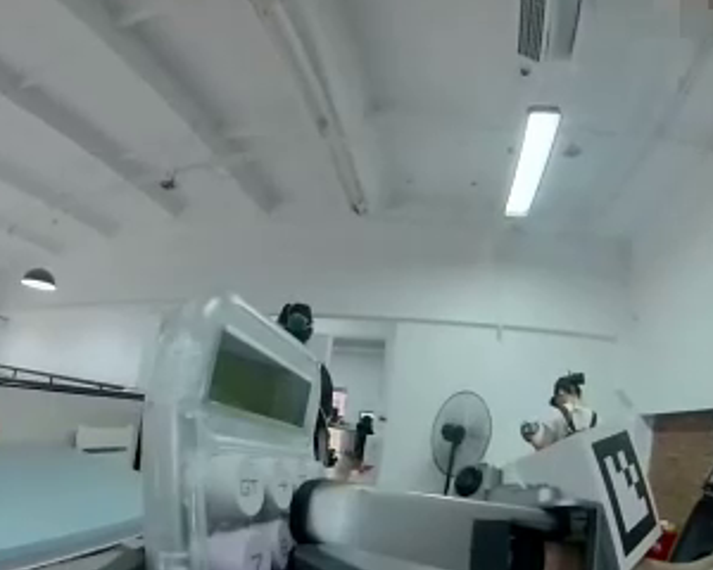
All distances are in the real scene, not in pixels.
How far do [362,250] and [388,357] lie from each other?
49.13 inches

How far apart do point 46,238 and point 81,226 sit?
0.925m

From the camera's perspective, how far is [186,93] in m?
2.914

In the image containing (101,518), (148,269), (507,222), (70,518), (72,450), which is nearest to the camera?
(70,518)

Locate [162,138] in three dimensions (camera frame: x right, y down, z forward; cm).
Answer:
(-191.4, -167.4, 345.9)

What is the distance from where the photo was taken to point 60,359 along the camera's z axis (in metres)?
4.299

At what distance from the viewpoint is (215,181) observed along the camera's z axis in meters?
4.161

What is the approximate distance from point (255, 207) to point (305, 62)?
8.000 feet

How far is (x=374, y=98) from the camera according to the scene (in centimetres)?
301.5

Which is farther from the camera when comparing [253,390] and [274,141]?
[274,141]

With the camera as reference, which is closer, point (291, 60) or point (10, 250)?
point (291, 60)

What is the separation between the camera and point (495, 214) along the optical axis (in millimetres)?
4242

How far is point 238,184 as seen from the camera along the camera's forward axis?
13.021 ft

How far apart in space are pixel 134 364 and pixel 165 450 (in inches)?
208.89

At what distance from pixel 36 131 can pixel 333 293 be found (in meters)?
3.816

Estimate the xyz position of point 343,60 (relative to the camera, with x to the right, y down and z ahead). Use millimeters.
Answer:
(2, -1596, 2549)

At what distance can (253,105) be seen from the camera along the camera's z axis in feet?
10.357

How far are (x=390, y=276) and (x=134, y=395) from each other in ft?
10.138

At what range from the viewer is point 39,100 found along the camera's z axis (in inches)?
100.91

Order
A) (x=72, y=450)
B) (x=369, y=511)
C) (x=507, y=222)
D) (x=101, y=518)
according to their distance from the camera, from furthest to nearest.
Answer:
(x=507, y=222) > (x=72, y=450) > (x=101, y=518) > (x=369, y=511)

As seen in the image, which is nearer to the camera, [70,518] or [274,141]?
[70,518]

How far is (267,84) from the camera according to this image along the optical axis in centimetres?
292.4

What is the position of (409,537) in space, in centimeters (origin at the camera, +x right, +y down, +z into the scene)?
(2.2, 7.5, 9.8)
